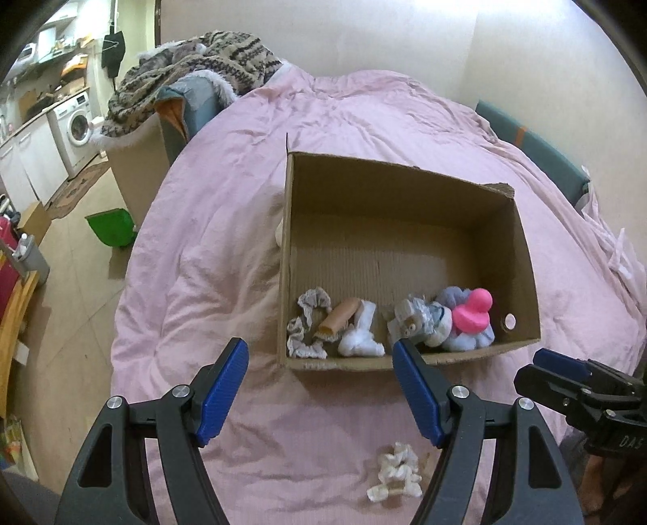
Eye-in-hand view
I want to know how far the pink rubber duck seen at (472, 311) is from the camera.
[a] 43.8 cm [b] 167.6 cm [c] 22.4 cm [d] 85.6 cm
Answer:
[c] 22.4 cm
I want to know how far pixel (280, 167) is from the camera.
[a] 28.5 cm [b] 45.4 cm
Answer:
[b] 45.4 cm
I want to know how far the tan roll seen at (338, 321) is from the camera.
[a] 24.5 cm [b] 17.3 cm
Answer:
[a] 24.5 cm
